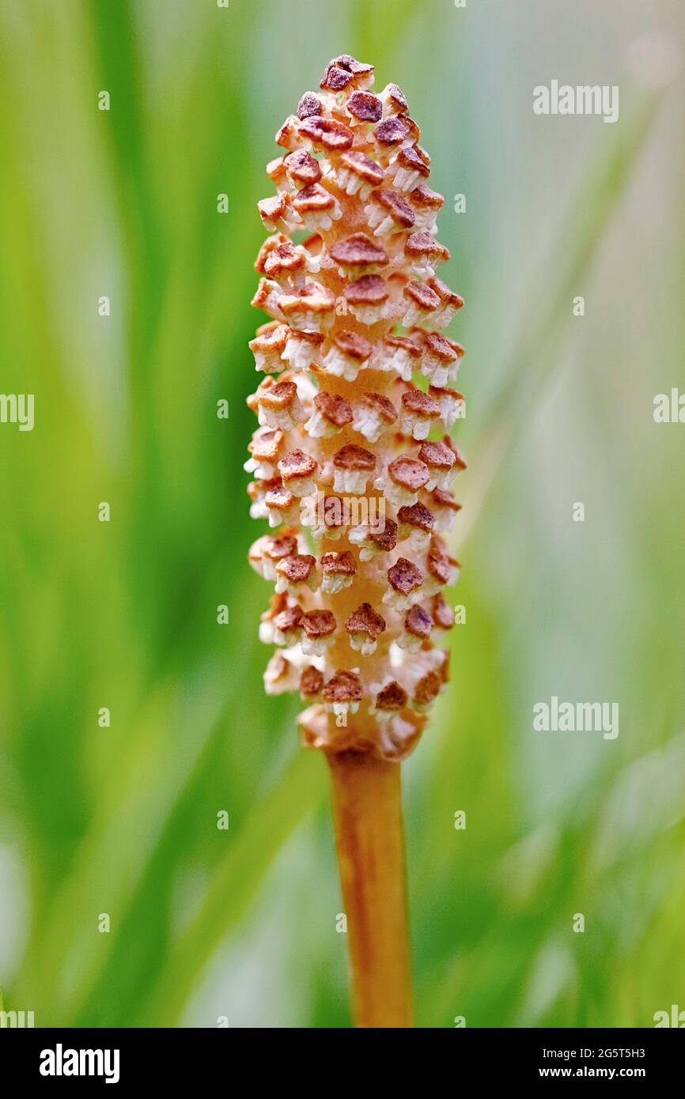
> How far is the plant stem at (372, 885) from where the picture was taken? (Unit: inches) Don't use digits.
Three inches.
